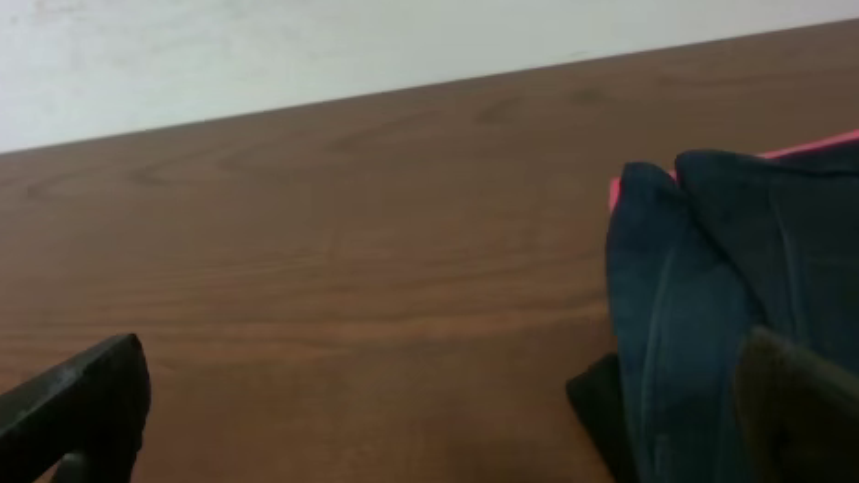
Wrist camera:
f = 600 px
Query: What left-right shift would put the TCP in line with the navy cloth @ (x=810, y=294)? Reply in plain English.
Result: The lateral offset of the navy cloth @ (x=810, y=294) from the gripper fingertips is 167 millimetres right.
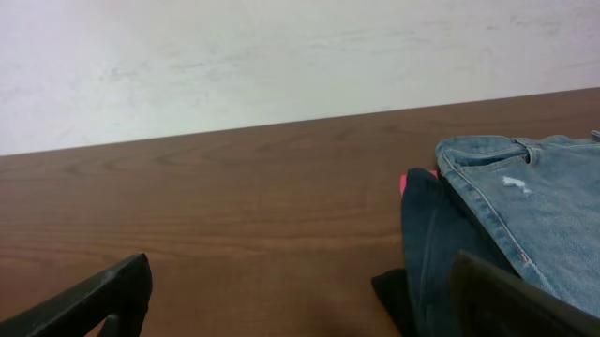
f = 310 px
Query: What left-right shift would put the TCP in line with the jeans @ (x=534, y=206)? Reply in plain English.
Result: The lateral offset of the jeans @ (x=534, y=206) from the gripper fingertips is 201 millimetres right.
